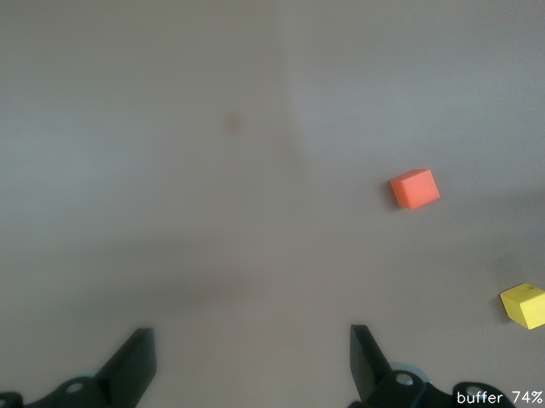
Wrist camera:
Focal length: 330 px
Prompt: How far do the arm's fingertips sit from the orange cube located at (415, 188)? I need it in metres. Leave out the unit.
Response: 0.418

